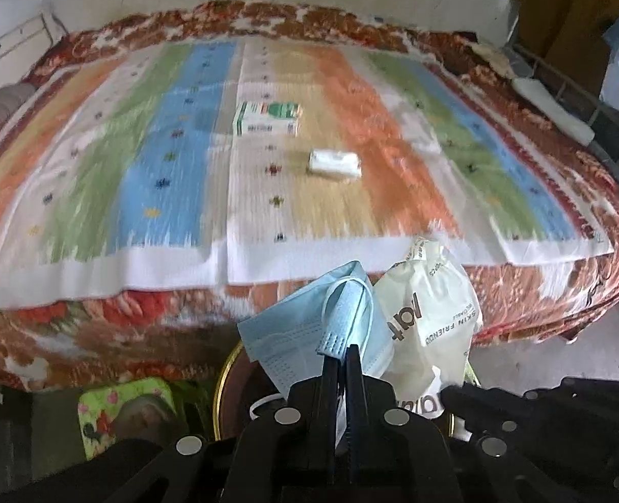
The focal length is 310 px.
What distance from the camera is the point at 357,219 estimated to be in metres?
0.349

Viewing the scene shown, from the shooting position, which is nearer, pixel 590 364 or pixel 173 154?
pixel 173 154

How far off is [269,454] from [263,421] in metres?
0.013

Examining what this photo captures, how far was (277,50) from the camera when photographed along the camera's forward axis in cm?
73.5

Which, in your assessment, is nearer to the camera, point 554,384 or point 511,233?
point 511,233

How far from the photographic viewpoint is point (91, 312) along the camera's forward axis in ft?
0.922

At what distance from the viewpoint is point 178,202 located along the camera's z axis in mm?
341

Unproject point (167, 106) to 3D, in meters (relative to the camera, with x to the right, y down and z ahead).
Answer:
(-0.262, -0.267, 0.488)

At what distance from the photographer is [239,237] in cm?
31.5

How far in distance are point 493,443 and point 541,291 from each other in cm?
45.4

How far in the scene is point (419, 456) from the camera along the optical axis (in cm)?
5.7

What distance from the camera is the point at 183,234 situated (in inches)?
12.25

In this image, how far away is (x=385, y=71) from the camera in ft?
2.462

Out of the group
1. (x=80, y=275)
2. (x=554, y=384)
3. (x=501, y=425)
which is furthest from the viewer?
(x=554, y=384)

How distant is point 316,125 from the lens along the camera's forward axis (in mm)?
479

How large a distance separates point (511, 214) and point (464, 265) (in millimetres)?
166

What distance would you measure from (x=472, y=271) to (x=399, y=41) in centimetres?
103.1

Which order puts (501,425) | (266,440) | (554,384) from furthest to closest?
1. (554,384)
2. (501,425)
3. (266,440)

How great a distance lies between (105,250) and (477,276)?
43.9 cm

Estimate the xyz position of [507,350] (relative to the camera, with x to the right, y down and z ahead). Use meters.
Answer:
(0.673, 0.331, 0.876)

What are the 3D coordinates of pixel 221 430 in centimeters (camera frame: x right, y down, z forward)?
(-8.6, 16.3, 24.8)

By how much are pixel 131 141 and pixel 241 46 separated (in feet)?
1.759

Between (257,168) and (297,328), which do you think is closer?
(297,328)
